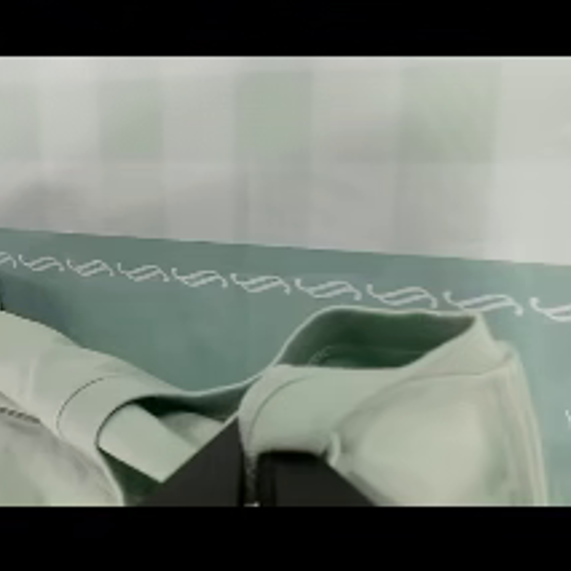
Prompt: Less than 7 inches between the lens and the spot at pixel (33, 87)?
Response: no

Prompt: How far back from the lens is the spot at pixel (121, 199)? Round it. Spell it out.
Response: fourteen inches

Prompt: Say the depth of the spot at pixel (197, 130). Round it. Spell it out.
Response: thirteen inches

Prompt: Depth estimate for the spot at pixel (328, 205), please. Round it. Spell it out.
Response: twelve inches

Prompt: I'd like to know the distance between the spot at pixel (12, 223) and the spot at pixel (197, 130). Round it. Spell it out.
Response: six inches

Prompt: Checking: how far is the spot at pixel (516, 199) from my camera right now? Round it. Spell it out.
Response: eleven inches

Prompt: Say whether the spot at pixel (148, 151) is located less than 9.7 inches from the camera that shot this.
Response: no

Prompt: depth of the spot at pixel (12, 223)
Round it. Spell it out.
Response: fifteen inches

